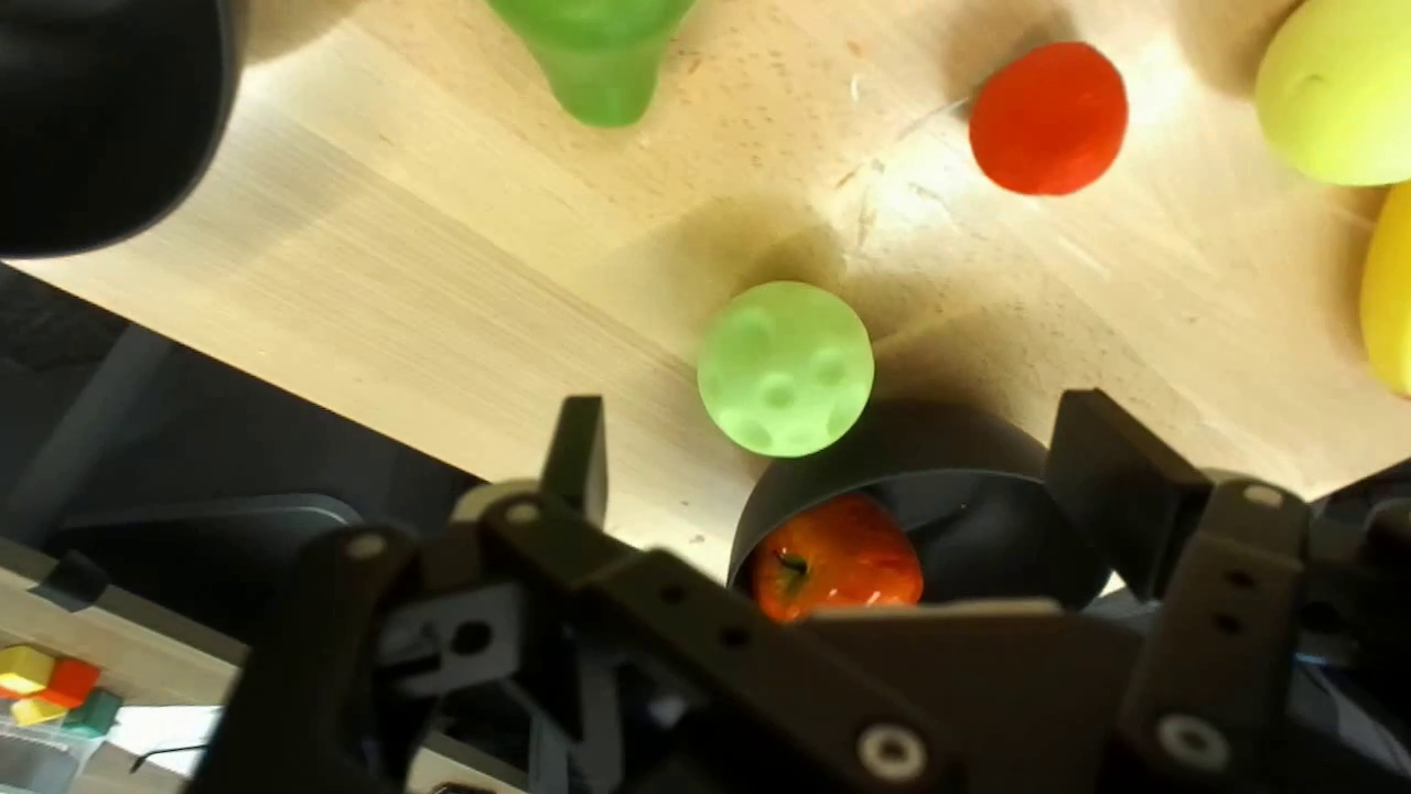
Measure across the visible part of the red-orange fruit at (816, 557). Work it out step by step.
Actual span: about 7.4 cm
Endpoints: (752, 566), (912, 545)
Span in pixels = sqrt((912 - 752)^2 + (566 - 545)^2) = 161 px
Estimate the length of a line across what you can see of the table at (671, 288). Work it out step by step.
Actual span: about 50.8 cm
Endpoints: (63, 288), (1354, 288)
Span in pixels = 1354 - 63 = 1291 px
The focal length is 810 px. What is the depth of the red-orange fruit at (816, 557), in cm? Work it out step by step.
Distance = focal length * actual span / span in pixels = 810 * 7.4 / 161 = 37.2 cm
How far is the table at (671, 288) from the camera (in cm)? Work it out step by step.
Distance = focal length * actual span / span in pixels = 810 * 50.8 / 1291 = 31.9 cm
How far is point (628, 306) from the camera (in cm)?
32.3
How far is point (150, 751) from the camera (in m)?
1.026
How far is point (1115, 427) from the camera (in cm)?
13.7
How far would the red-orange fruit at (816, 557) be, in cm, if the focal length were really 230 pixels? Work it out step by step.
Distance = focal length * actual span / span in pixels = 230 * 7.4 / 161 = 10.6 cm
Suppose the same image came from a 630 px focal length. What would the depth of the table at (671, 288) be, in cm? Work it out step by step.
Distance = focal length * actual span / span in pixels = 630 * 50.8 / 1291 = 24.8 cm
